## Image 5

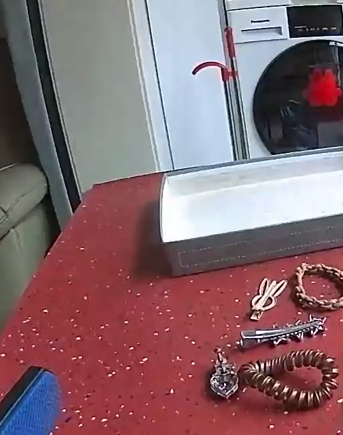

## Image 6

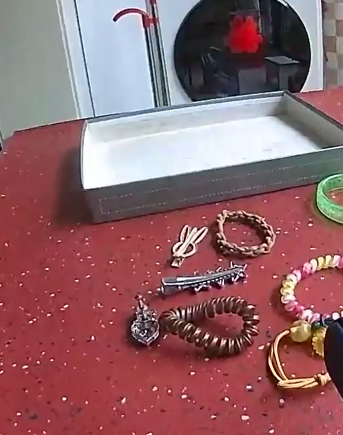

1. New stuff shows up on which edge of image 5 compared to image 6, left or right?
left
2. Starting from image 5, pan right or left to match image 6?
right
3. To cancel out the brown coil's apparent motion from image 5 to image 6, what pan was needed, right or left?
left
